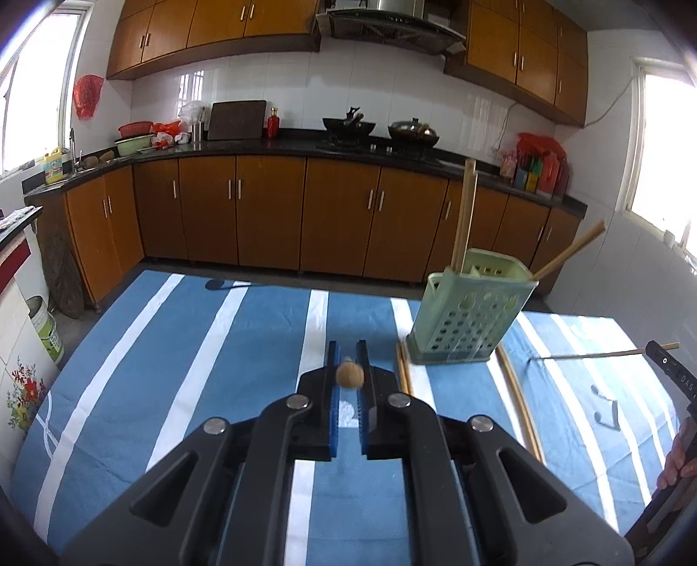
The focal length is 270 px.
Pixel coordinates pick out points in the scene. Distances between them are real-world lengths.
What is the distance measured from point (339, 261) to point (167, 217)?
3.642 feet

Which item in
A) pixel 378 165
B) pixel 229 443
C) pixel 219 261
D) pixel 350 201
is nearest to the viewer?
pixel 229 443

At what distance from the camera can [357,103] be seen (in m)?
1.513

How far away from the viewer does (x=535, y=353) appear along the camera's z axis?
0.364m

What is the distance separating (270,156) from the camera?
119.7cm

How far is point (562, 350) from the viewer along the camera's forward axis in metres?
0.375

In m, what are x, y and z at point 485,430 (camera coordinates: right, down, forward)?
(0.040, 0.043, 0.063)

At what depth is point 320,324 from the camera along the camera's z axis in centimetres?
36.9

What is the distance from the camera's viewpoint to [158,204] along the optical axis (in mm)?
1285

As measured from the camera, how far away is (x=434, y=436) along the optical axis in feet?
0.202

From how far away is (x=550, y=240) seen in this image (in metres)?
1.435

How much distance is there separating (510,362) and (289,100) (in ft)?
6.226

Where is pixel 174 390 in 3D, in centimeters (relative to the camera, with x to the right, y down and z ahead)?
(-19.3, 11.9, 23.5)

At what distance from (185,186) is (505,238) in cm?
193.8

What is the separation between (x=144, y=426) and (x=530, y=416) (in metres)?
0.455

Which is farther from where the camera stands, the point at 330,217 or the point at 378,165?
the point at 330,217

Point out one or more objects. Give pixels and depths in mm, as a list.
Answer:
- green perforated utensil holder [468,316]: 285 mm
- wooden chopstick [350,376]: 96 mm

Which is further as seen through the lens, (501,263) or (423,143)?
(423,143)
